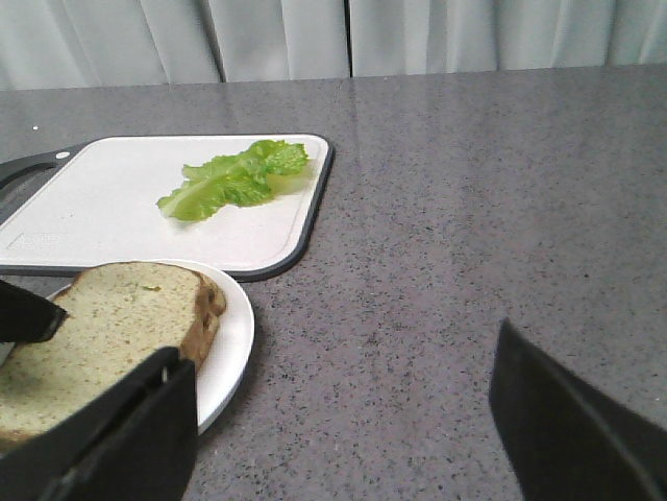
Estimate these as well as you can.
[INFO] the point at (361, 219) depth: 466 mm
[INFO] the point at (117, 111) distance to camera: 726 mm
[INFO] line length the point at (117, 111) to the point at (487, 133): 502 mm
[INFO] the point at (201, 293) camera range: 355 mm
[INFO] depth of the point at (435, 341): 347 mm
[INFO] which farther the point at (386, 210) or the point at (487, 133): The point at (487, 133)
